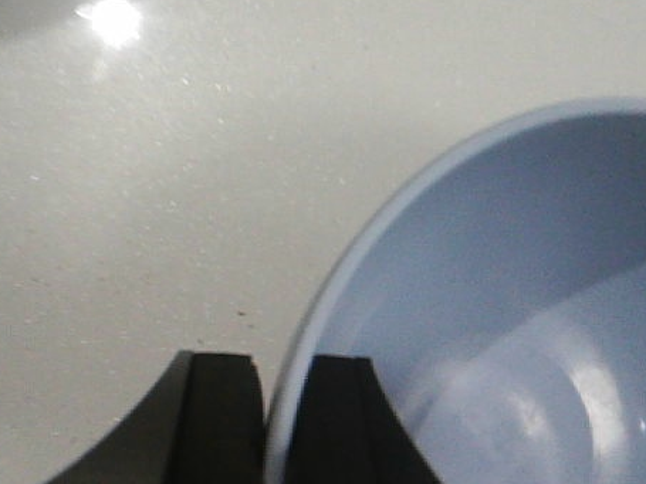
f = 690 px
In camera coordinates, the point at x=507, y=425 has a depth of 171 millimeters.
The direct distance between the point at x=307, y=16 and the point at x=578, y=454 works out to 141 millimeters.
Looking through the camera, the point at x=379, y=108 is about 209 millimeters away.
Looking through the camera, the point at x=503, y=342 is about 171 millimeters away.
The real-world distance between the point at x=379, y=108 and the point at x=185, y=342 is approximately 90 millimeters.
